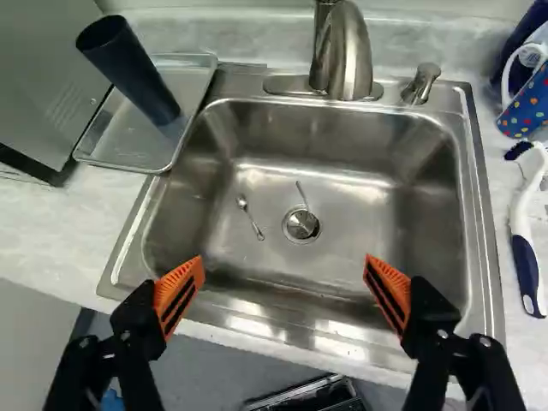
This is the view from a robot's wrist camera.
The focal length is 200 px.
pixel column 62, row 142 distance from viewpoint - 15.4 inches
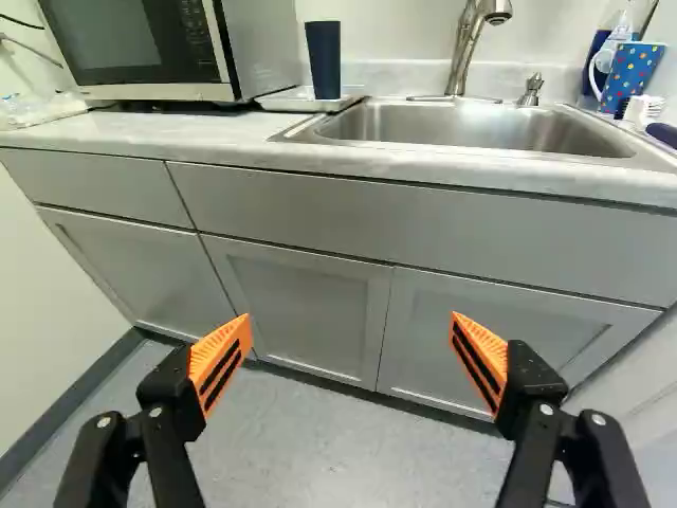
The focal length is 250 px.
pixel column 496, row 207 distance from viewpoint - 14.3 inches
